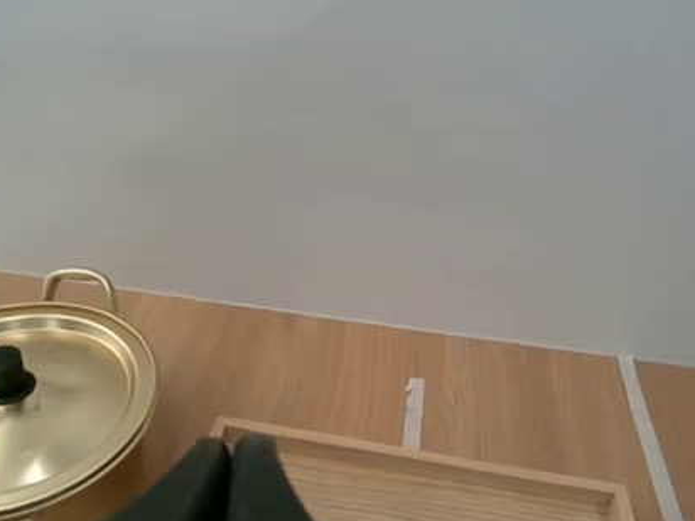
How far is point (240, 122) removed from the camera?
1.562ft

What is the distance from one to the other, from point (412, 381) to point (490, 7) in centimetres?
26.6

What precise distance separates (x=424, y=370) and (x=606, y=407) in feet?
0.44

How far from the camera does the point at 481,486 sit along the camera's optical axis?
0.41 metres

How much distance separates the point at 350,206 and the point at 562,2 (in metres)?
0.20

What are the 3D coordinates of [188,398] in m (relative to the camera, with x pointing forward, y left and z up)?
(0.471, 0.118, -0.102)

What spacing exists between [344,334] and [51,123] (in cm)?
28.7

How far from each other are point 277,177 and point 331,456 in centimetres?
20.9

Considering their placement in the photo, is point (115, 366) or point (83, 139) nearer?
point (115, 366)

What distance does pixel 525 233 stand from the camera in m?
0.49

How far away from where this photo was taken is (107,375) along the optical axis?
0.39 meters

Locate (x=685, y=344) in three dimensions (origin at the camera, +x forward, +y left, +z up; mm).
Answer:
(522, -263, -66)

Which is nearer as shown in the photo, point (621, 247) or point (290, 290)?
point (621, 247)

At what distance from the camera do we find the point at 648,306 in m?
0.51

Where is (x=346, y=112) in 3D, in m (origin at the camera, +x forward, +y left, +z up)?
(0.461, 0.001, 0.103)

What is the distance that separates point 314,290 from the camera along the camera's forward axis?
0.55 meters

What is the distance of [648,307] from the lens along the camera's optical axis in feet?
1.67

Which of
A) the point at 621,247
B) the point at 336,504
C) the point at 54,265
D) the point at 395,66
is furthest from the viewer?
the point at 54,265

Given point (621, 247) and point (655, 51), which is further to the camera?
point (621, 247)

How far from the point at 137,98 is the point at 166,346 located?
0.19 meters

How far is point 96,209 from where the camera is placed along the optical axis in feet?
1.76

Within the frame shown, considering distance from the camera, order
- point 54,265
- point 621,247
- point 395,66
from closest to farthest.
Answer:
point 395,66 → point 621,247 → point 54,265

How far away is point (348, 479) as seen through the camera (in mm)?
408
